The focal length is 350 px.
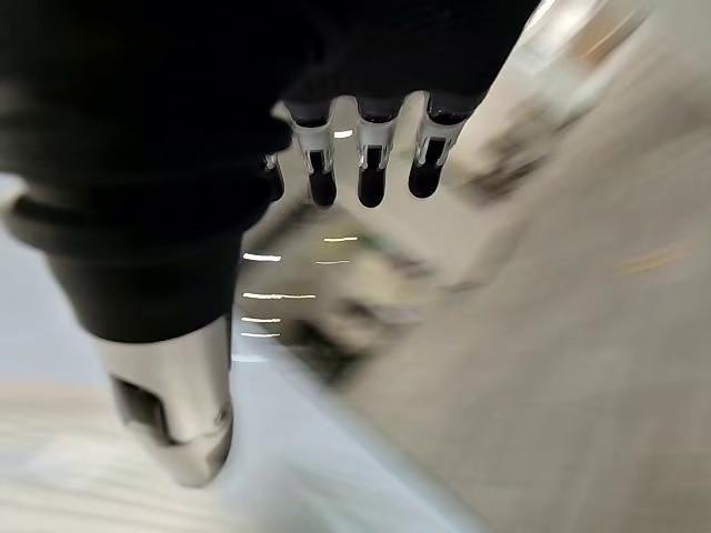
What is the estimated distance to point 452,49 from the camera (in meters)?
0.07

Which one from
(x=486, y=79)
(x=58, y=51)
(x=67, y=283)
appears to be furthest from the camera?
(x=486, y=79)

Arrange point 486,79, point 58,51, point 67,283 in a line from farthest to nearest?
point 486,79 > point 67,283 > point 58,51

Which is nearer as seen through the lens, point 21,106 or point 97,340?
point 21,106

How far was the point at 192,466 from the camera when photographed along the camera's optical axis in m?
0.10

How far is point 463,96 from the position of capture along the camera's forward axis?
9.8 cm

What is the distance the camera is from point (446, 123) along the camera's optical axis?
0.13m

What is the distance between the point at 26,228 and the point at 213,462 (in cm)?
7.7

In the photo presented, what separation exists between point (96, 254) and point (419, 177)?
149 millimetres

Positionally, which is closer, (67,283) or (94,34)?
(94,34)

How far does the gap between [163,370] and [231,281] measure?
25 millimetres

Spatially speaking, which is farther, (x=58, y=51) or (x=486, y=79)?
(x=486, y=79)

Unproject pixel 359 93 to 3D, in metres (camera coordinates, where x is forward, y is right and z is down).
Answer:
(0.074, 0.005, -0.040)

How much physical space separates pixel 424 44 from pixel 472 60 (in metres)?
0.01

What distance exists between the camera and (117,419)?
1.111 ft

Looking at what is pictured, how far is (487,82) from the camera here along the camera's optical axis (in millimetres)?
94

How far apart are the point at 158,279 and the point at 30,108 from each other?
0.03 m

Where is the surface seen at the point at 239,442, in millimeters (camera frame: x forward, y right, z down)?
(306, -85, 138)

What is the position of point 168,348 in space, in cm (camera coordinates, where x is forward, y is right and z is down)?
(7.1, -3.4, 1.3)

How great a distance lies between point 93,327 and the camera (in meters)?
0.07

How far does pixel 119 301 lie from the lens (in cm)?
6.1

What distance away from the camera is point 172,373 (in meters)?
0.08

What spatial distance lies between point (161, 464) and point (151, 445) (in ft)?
0.03
